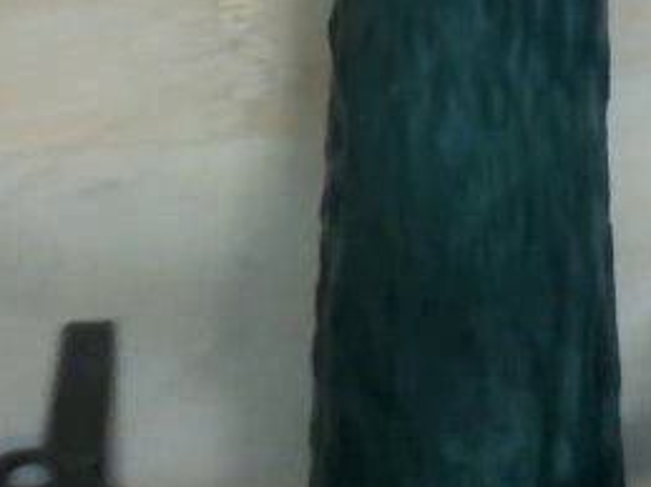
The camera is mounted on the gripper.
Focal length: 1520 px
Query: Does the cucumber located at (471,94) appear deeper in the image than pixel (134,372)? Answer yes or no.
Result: no
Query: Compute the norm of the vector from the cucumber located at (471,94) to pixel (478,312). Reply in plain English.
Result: Straight-line distance, the cucumber located at (471,94) to pixel (478,312): 25 mm.
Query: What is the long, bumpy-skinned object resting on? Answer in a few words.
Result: a pale, light-coloured surface
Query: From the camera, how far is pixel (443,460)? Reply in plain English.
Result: The estimated depth of pixel (443,460) from the camera is 171 mm.
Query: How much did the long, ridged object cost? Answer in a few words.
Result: can't tell from the photo
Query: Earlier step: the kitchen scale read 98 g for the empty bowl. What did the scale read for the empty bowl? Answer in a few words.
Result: 98 g
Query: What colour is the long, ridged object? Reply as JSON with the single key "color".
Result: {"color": "dark green"}
